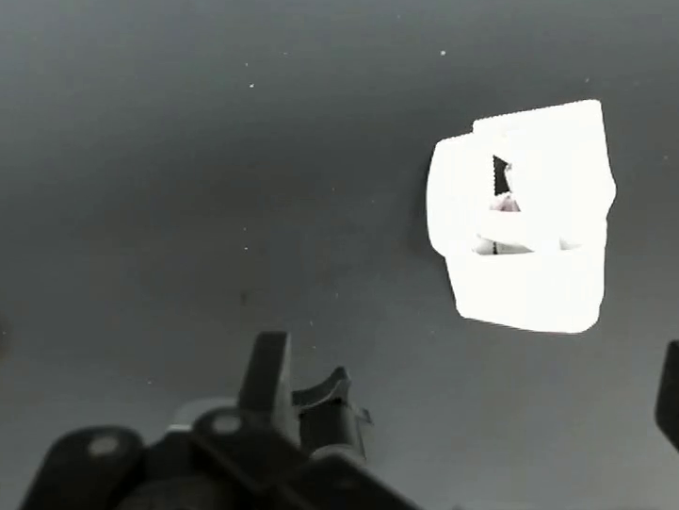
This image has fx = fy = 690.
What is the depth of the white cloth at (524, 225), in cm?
46.6
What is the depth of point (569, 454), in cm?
61.8
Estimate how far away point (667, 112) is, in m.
0.479
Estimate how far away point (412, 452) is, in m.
0.589
